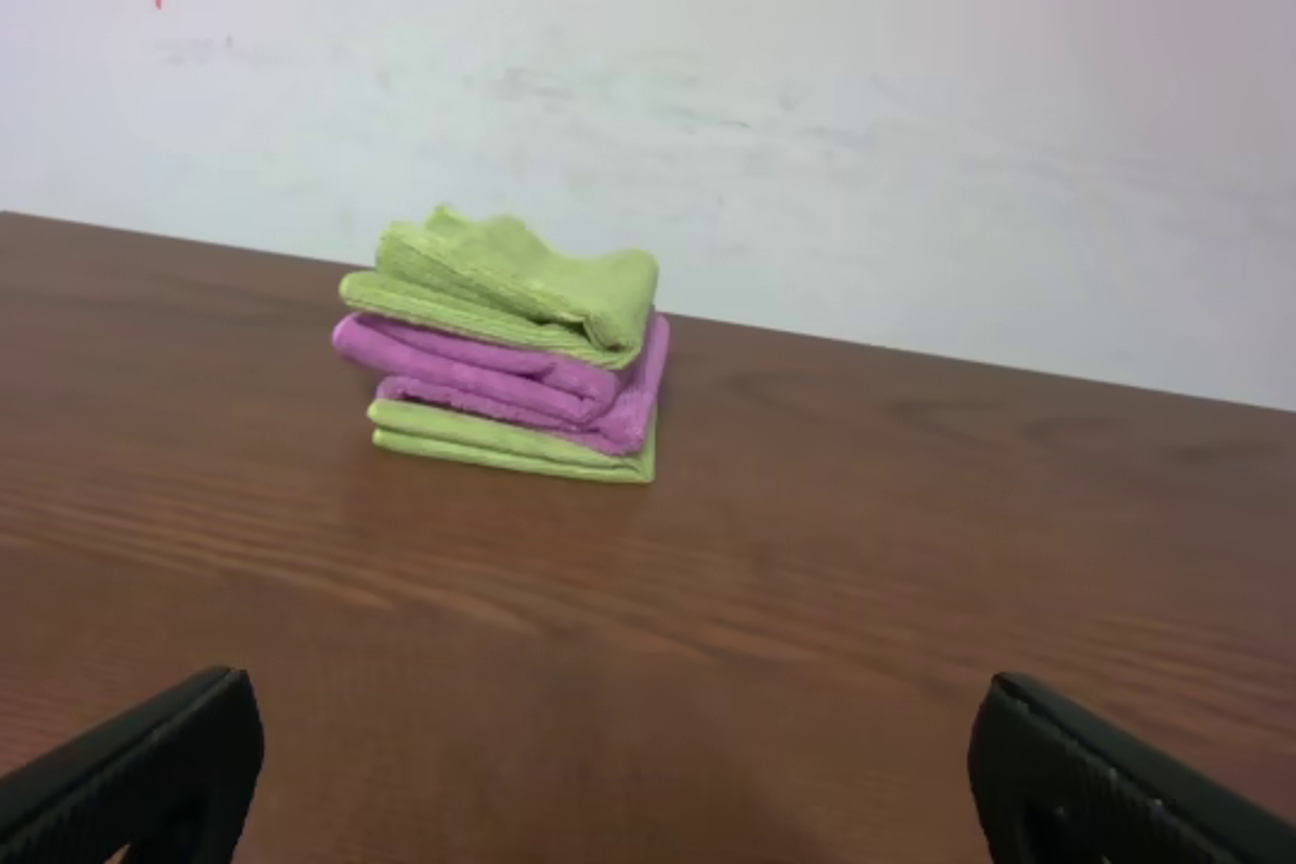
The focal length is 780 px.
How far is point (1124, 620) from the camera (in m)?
0.377
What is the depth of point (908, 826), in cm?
27.1
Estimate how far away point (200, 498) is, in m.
0.373
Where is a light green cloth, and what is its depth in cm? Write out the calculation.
Pixel: (471, 279)
Opposite edges: (380, 249), (648, 316)
Span in the image = √((648 - 380)² + (316 - 249)²) = 276 px
Physical span ≈ 14.1 cm
Depth = focal length × physical span / span in the image = 780 × 14.1 / 276 = 39.8 cm
